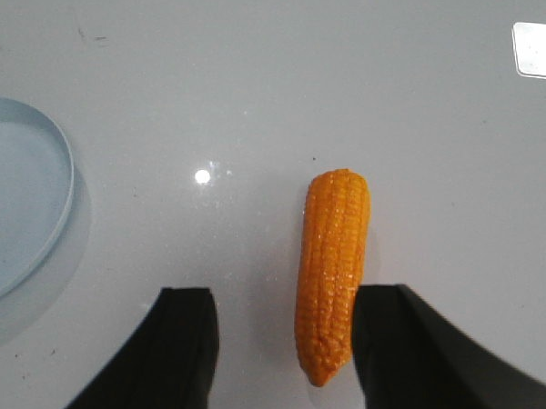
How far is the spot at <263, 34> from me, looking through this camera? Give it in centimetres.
42.2 cm.

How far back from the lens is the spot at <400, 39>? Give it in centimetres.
41.6 cm.

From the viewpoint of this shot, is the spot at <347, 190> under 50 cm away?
Yes.

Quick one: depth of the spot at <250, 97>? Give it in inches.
15.2 in.

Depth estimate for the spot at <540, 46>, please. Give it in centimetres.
40.9 cm.

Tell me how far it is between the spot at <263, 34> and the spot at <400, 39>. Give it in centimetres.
12.8 cm.

